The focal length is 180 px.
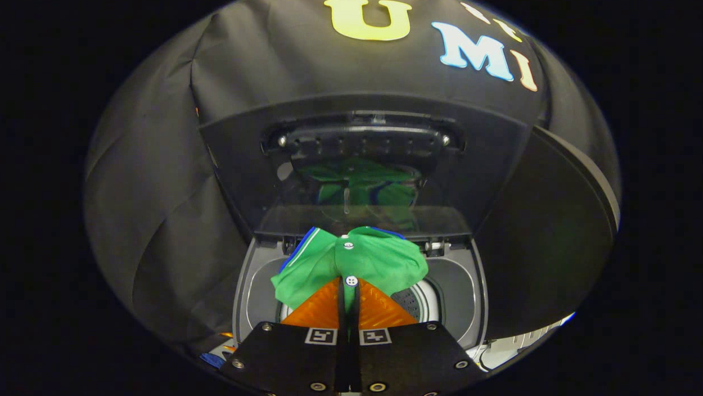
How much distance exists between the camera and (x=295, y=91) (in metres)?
0.39

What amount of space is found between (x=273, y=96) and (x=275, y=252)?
44.0 centimetres

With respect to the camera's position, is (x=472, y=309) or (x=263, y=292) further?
(x=263, y=292)

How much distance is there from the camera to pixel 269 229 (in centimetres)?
29.6

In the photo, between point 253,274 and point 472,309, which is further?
point 253,274

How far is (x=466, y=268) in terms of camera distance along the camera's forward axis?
0.25 meters

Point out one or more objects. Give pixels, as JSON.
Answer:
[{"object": "green shirt", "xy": [356, 261]}, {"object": "top-loading washing machine", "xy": [248, 291]}]

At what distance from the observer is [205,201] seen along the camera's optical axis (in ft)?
1.49

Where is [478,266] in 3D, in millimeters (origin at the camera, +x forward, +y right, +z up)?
(243, 219, -133)

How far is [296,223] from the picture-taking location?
0.28 m

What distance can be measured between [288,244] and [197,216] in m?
0.40

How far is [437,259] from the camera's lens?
10.57 inches

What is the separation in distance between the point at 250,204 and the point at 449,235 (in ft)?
1.08

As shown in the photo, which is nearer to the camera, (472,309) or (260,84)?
(472,309)

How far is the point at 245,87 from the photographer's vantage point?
0.37m

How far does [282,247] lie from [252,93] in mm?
471

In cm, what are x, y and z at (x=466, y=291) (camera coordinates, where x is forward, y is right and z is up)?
(22.8, 19.2, -17.7)

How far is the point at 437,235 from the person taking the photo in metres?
0.29
